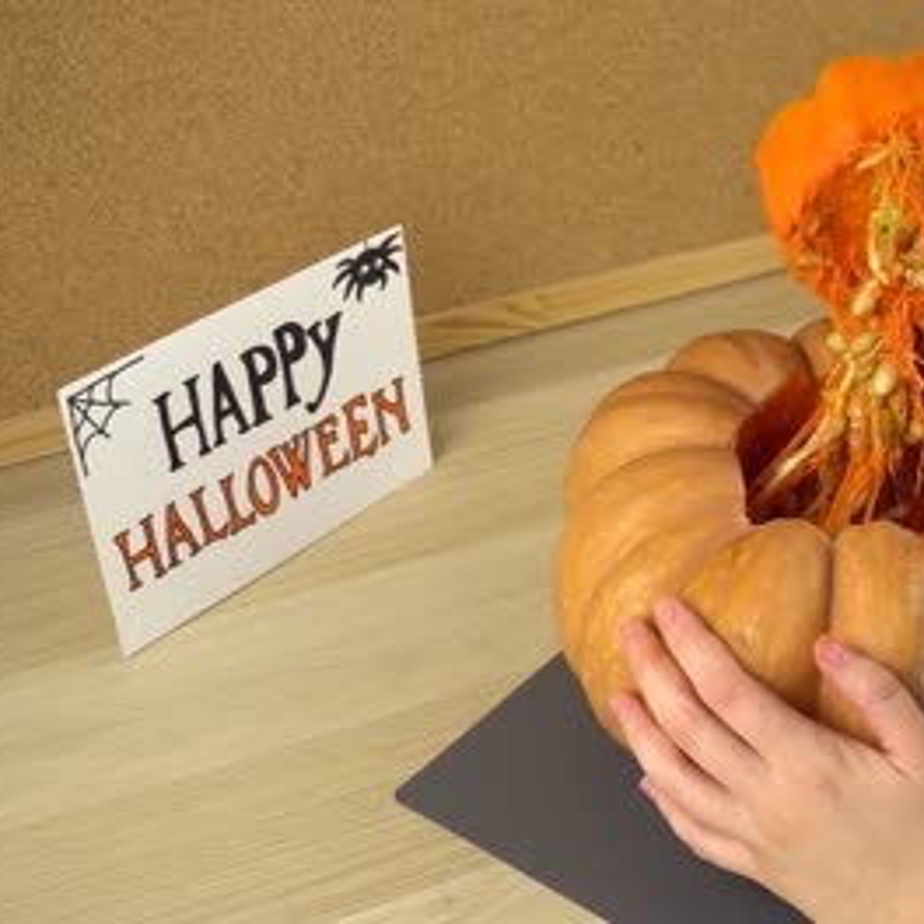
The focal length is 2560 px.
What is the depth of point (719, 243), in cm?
144.0
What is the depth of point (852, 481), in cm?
108.7
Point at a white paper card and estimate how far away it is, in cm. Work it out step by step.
Pixel: (250, 435)
Opposite edges: (103, 565), (407, 292)
Size in pixels = √((407 - 103)² + (565 - 292)²) = 409 px
Actual size ≈ 18.9 cm
Depth = focal length · actual size / size in pixels = 2560 · 18.9 / 409 = 118.3 cm
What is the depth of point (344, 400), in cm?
122.0
